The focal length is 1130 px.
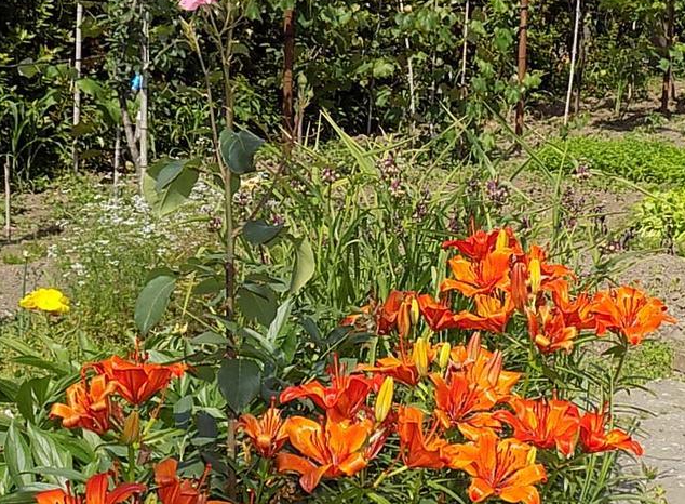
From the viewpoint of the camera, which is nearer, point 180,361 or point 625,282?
point 180,361

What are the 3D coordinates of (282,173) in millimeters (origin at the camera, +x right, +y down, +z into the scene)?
(-155, -204, 2978)

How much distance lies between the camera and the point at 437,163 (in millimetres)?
3227

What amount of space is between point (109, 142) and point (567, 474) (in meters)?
5.94

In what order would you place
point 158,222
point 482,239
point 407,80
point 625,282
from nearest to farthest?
point 482,239 < point 158,222 < point 625,282 < point 407,80

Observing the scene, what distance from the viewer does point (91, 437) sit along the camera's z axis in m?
2.20

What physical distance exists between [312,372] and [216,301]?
272mm

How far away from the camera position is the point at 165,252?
13.7 feet

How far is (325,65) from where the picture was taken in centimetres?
815

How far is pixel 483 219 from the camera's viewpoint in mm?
3087

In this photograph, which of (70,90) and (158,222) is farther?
(70,90)

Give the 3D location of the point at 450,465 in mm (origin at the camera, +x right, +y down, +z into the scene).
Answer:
(172, 342, 1792)

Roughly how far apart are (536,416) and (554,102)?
35.9 feet

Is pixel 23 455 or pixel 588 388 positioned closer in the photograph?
pixel 23 455

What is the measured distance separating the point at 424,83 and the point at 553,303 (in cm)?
695

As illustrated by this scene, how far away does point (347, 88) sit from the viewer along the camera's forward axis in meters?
8.50

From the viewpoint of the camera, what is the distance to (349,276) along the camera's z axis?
282cm

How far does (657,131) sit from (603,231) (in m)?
6.83

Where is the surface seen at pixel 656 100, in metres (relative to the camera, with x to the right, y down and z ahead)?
(3.64, -1.76, 13.03)

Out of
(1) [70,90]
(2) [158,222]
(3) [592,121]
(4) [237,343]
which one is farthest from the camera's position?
(3) [592,121]

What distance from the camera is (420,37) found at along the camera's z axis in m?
8.67

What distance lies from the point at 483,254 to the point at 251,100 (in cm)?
568

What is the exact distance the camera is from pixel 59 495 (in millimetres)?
1625
